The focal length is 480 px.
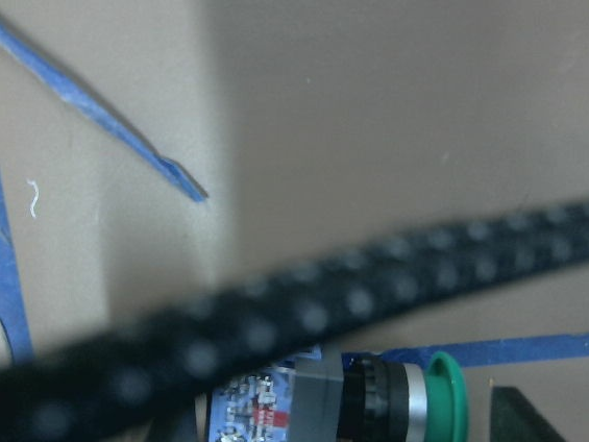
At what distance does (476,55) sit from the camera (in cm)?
15.5

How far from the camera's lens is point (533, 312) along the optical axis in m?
0.172

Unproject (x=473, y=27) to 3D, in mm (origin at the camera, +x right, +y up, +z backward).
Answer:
(57, 61, -153)

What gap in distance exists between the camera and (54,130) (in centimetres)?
15.3

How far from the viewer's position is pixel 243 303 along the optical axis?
16.2 cm

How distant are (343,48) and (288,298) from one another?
0.083 meters

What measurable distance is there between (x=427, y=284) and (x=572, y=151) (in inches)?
2.60

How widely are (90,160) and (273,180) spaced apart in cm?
5.9

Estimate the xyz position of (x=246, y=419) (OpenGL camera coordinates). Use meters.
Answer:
(-0.014, -0.059, -0.143)

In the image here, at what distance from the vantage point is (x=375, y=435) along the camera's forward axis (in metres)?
0.144

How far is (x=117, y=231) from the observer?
0.160 meters

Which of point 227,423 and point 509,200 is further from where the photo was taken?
point 509,200

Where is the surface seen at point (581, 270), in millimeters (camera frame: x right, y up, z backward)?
(102, -18, -170)

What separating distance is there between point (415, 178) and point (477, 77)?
3.8 cm

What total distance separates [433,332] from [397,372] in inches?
1.21

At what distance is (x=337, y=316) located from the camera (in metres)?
0.165

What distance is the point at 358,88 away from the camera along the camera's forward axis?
155 millimetres

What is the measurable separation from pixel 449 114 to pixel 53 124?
0.415 ft

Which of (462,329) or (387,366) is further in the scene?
(462,329)

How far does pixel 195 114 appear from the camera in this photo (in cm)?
15.5

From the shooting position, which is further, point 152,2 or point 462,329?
point 462,329
